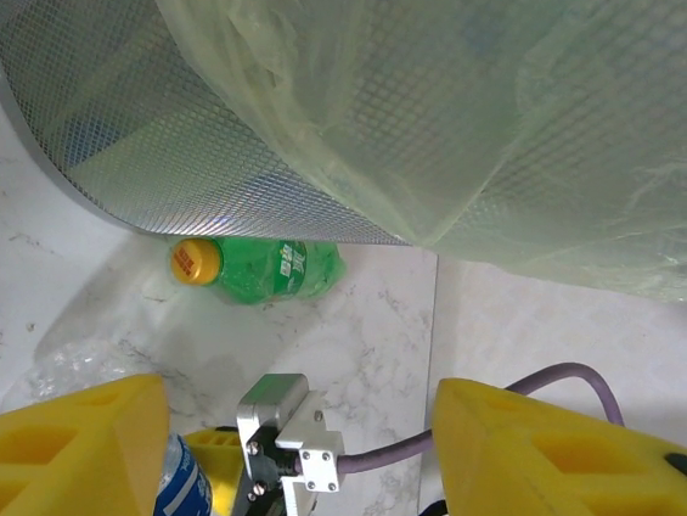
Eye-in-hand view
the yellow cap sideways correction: Left 2.6 in
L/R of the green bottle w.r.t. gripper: Left
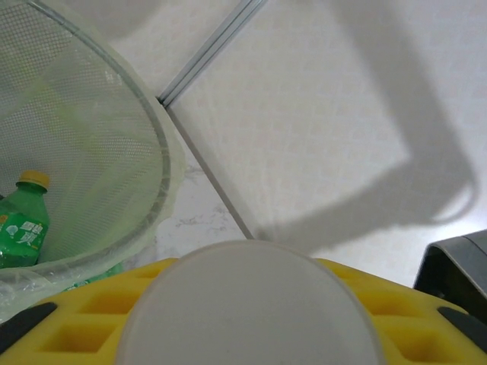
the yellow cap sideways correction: Left 10.3 in
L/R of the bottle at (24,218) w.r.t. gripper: Left
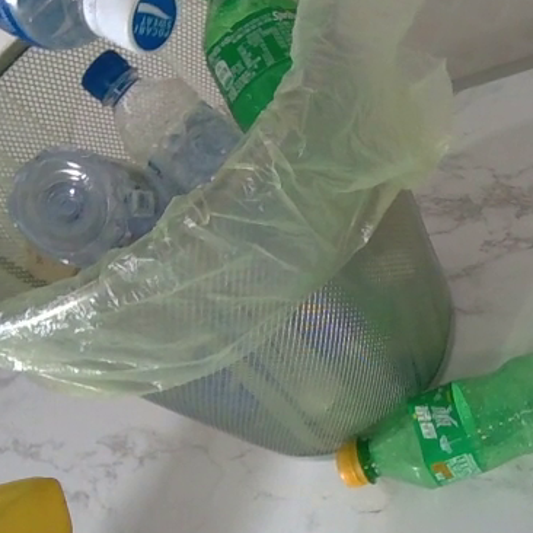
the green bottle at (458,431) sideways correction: Right 2.6 in
